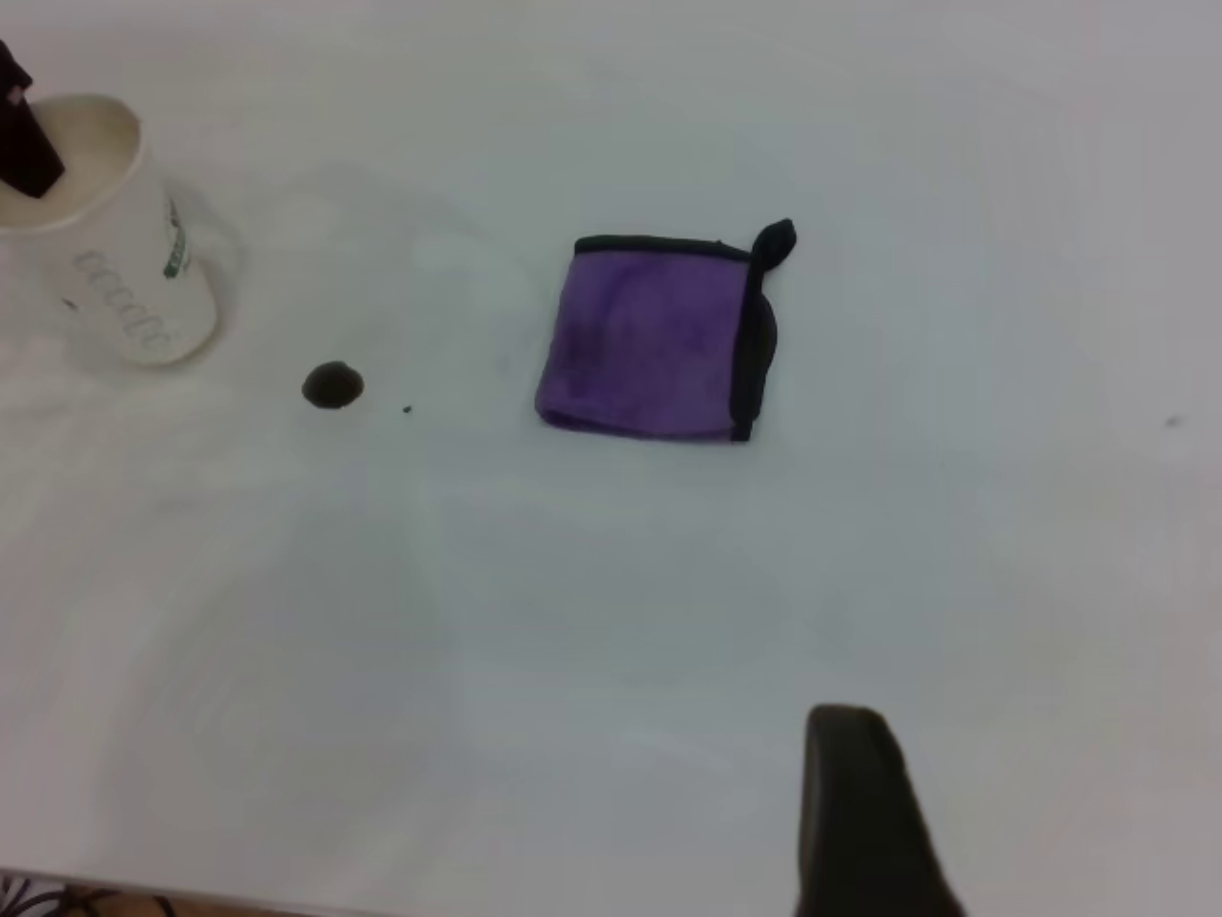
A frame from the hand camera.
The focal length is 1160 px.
[request] From this photo, how wide is the stain, in mm? Return JSON.
[reply] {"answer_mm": 28}
[request] What is the distance between the camera and the rag, in mm? Return JSON.
[reply] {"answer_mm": 595}
[request] i need the depth for the cup
Answer in mm. Return JSON.
[reply] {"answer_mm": 538}
[request] What distance is the stain from the camera at, in mm? Return JSON.
[reply] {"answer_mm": 605}
